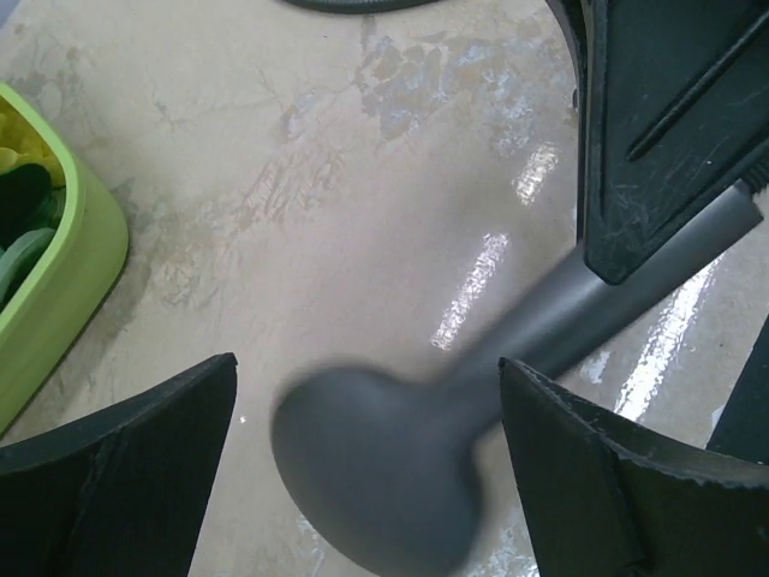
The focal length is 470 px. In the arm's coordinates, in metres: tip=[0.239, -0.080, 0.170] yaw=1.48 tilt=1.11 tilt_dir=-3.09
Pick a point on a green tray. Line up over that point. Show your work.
Green tray: at (76, 271)
Where the gripper would land: (441, 391)
Offset right in the picture ≈ -0.237 m
Offset up in the picture ≈ 0.078 m
Picture right, in the arm's axes = (cos(yaw), sin(yaw)) = (cos(1.48), sin(1.48)) = (0.091, 0.996)
Picture up, in the arm's axes = (-sin(yaw), cos(yaw)) = (-0.996, 0.091)
Move = offset right · picture right + offset up · picture up = -0.237 · (0.091, 0.996) + 0.078 · (-0.996, 0.091) = (-0.099, -0.229) m
Goal = tip + move = (0.239, -0.080) + (-0.099, -0.229) = (0.140, -0.309) m
Distance to move = √((-0.099)² + (-0.229)²) = 0.249 m
Lined up to begin with (within 0.02 m)? 0.249 ≥ 0.02, so no
